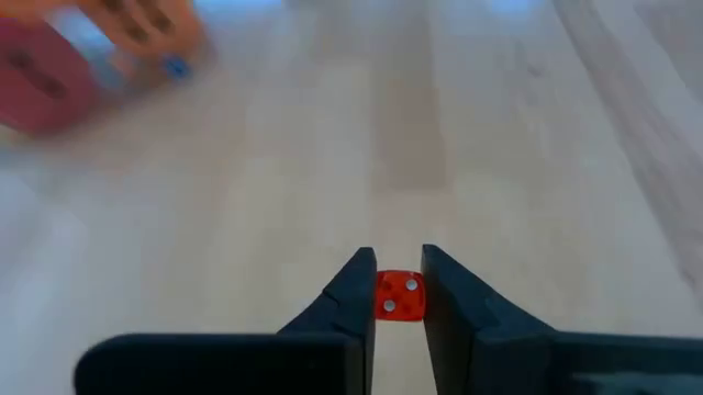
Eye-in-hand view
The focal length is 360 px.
3D dist the spot at <35, 303> to the tiny red cube at <400, 296>:
24.9 centimetres
how much farther the spot at <35, 303> is than the tiny red cube at <400, 296>:
12.7 centimetres
camera depth of the spot at <223, 209>:
24.4 centimetres
farther target (the spot at <35, 322>, the spot at <47, 211>):
the spot at <47, 211>
the spot at <33, 280> z distance from camera:
22.8 centimetres
the spot at <342, 116> z distance from camera:
27.8 centimetres
depth to the spot at <313, 204>:
23.8 centimetres
